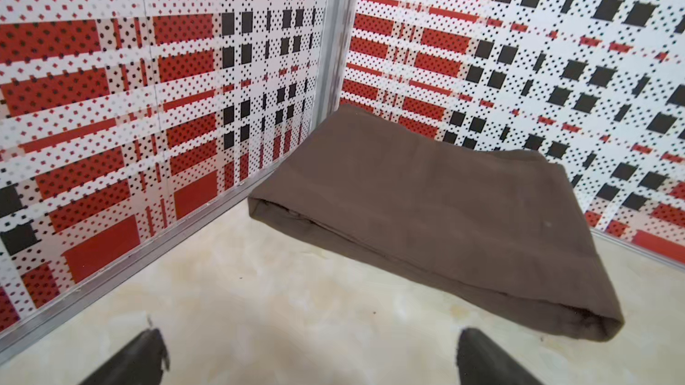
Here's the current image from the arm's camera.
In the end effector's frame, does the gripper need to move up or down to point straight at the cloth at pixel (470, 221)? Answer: It's down.
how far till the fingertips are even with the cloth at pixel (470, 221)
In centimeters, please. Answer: The cloth at pixel (470, 221) is 21 cm ahead.
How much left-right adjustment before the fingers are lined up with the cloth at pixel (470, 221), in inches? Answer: Roughly 7 in right.
